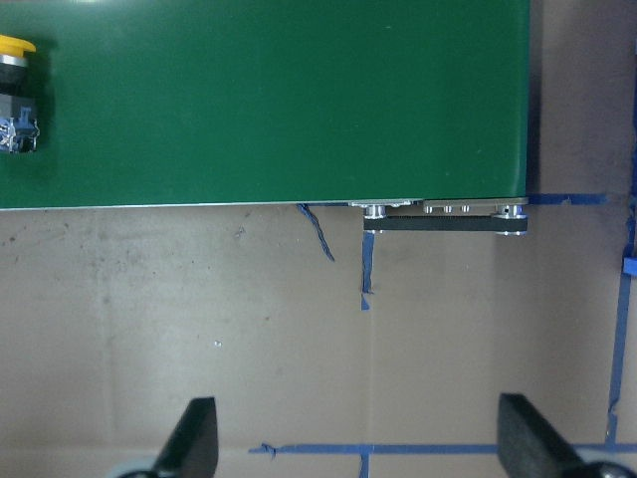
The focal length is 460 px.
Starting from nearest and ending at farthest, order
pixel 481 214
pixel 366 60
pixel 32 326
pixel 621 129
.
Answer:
pixel 366 60
pixel 481 214
pixel 621 129
pixel 32 326

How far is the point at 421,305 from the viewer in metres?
0.429

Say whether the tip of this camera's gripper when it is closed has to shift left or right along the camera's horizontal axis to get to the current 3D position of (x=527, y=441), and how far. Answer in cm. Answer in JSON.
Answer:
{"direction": "right", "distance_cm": 4.4}

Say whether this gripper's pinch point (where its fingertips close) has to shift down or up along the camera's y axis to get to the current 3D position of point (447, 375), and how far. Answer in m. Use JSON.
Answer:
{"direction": "down", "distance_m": 0.073}

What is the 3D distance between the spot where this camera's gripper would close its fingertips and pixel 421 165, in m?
0.225

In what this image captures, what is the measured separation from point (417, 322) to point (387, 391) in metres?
0.074

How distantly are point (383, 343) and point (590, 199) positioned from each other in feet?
0.751

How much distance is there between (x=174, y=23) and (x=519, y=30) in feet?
0.820

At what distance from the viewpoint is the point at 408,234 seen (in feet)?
1.381

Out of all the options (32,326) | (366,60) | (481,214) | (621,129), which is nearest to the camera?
(366,60)

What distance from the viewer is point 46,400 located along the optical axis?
0.447m

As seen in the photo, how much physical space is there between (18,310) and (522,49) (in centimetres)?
49.2

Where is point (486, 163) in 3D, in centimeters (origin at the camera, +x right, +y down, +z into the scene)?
(12.1, -5.4, 34.4)

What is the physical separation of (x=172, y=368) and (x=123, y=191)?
0.612ft

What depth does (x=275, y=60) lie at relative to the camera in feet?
1.106

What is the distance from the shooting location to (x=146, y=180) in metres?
0.347

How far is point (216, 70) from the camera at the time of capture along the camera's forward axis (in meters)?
0.339

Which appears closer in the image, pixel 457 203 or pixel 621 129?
pixel 457 203

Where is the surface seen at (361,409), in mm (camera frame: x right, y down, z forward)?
(36, 168, 443)

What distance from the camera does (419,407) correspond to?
0.442 metres

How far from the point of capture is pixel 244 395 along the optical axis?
0.443 meters

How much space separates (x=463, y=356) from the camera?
43.5cm

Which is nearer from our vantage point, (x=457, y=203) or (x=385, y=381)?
(x=457, y=203)

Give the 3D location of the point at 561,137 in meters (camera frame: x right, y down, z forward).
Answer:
(0.211, -0.087, 0.408)

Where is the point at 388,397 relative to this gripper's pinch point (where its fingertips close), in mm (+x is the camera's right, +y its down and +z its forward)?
(51, 95, 282)

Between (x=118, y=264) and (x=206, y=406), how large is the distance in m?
0.331

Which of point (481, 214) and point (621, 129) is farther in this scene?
point (621, 129)
